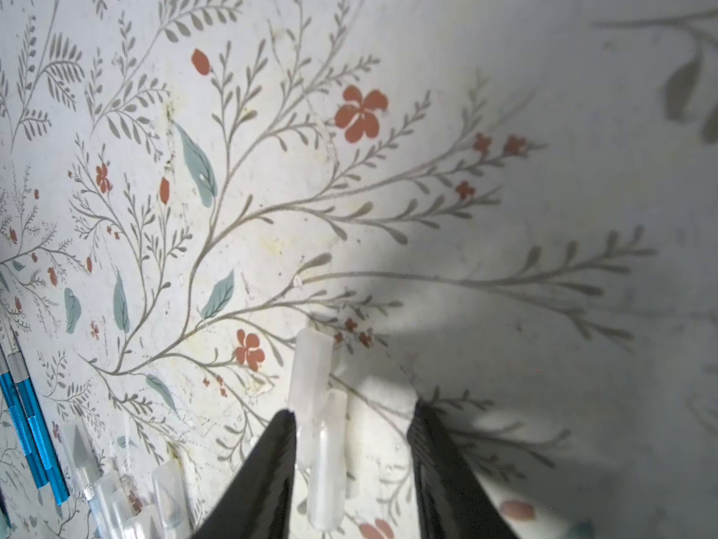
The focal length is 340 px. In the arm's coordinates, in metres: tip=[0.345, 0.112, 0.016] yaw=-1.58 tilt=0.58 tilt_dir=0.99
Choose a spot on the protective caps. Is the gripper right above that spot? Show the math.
Protective caps: at (309, 375)
Spot straight below the gripper: (374, 411)
Error right in the image ~ -0.020 m
Error up in the image ~ 0.008 m
Image right, in the arm's axes = (cos(yaw), sin(yaw)) = (cos(-1.58), sin(-1.58)) = (-0.009, -1.000)
Image up, in the arm's axes = (-sin(yaw), cos(yaw)) = (1.000, -0.009)
Move = error right * image right + error up * image up = -0.020 * (-0.009, -1.000) + 0.008 * (1.000, -0.009) = (0.008, 0.020) m
Target = tip + move = (0.345, 0.112) + (0.008, 0.020) = (0.353, 0.132) m
Length of the move = sqrt(0.008**2 + 0.020**2) = 0.022 m
Lined up (within 0.02 m)? 0.022 >= 0.02, so no
